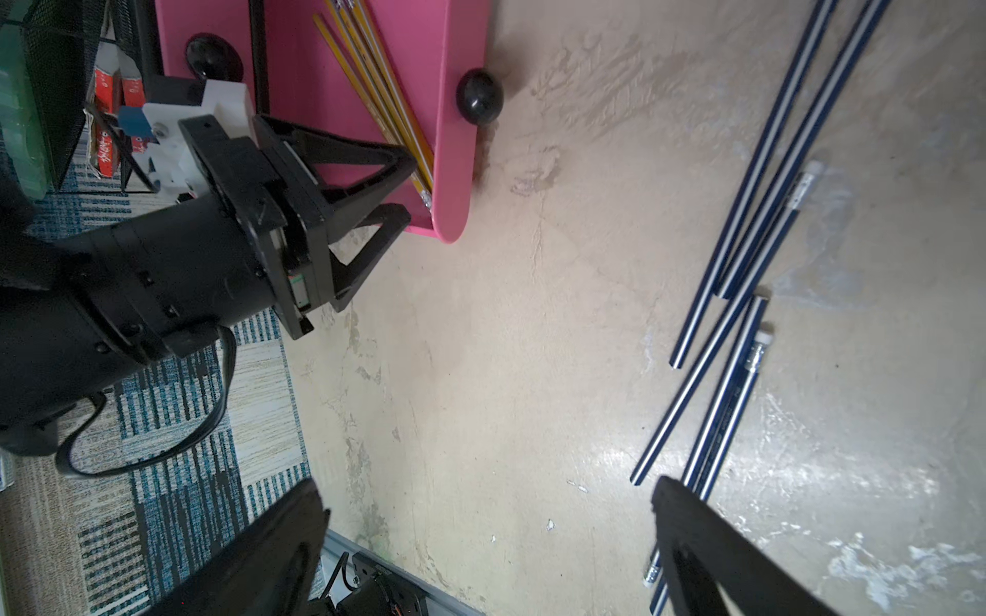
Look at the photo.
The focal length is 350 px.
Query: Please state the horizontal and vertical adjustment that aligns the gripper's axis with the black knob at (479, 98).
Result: The in-plane displacement from the gripper axis to the black knob at (479, 98) amounts to 0.3 inches to the left and 3.9 inches up.
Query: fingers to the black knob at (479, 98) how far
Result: Straight-line range from the fingertips to the black knob at (479, 98): 8.3 inches.
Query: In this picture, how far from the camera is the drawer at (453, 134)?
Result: From the lens, the drawer at (453, 134) is about 9.1 inches away.
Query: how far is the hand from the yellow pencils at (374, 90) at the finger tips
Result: From the end effector fingertips to the yellow pencils at (374, 90) it is 11.3 inches.
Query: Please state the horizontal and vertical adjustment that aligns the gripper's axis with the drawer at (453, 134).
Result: To line the gripper up with the drawer at (453, 134) in its own frame, it should move 1.0 inches to the left and 3.1 inches up.
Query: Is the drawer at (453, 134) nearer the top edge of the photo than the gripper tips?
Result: Yes.
